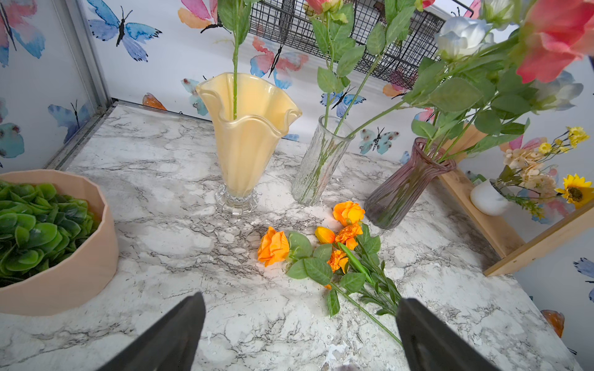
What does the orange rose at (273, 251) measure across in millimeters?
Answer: 52 mm
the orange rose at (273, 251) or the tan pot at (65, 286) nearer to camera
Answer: The tan pot
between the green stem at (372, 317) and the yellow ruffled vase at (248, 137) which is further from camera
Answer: The green stem
